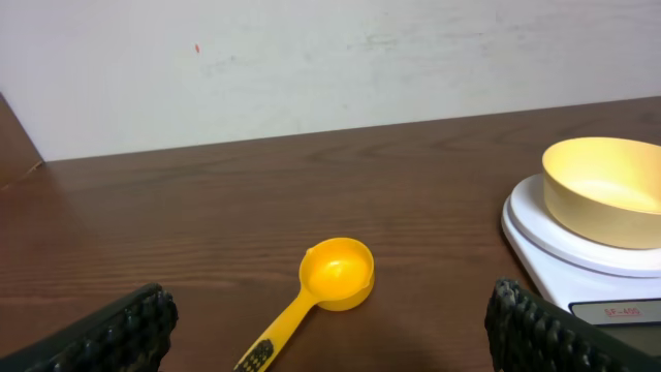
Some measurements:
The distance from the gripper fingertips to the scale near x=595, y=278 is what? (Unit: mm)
256 millimetres
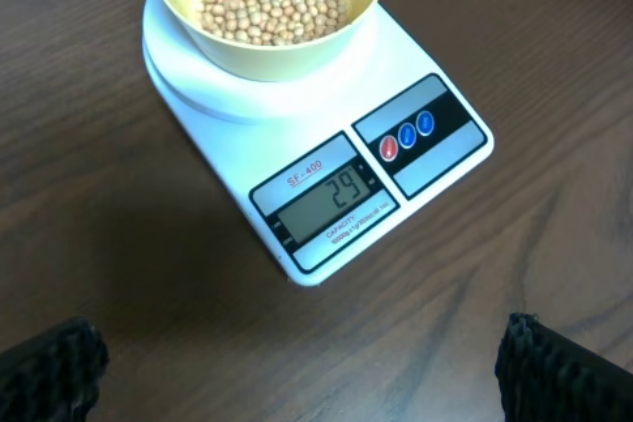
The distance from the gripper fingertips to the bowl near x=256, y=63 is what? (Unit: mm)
152 millimetres
